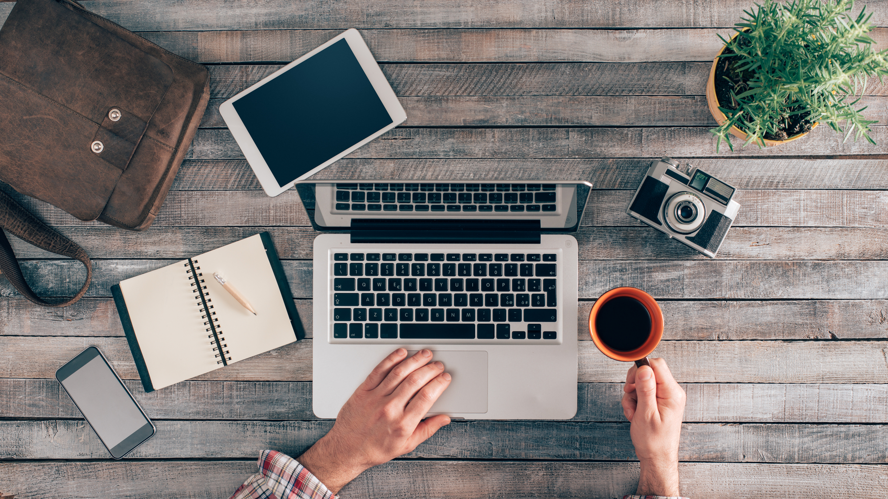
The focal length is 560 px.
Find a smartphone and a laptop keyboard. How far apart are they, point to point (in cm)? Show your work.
Smartphone: pixel (105, 402), depth ≈ 72.5 cm
Laptop keyboard: pixel (446, 296), depth ≈ 67.4 cm
Gap in the image plane ≈ 46.2 cm
Depth gap = 72.5 − 67.4 = 5.1 cm
Distance = √(gap in the image plane² + depth gap²) = √(46.2² + 5.1²) = 46.5 cm
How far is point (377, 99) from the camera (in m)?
0.725
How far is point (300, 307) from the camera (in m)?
0.731
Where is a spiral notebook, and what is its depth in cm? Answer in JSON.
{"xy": [207, 312], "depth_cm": 71.9}
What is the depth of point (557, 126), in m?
0.724
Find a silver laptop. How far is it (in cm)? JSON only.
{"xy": [450, 289], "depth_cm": 67.3}
